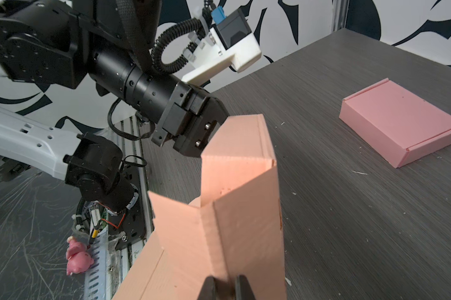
What's the approach distance from the fingertips to the box at pixel (404, 127)? Report lengths in meters. Number only.
0.274

The box at pixel (404, 127) is to the right of the end effector, true? Return a boolean.
True

